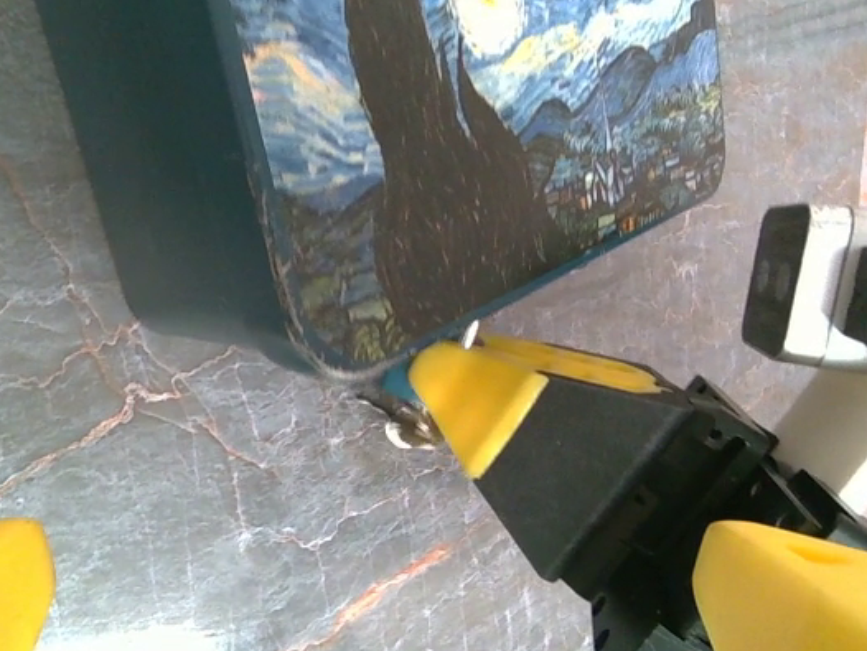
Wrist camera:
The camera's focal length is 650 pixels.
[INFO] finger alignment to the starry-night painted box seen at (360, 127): Left: 0 inches and up: 2 inches.
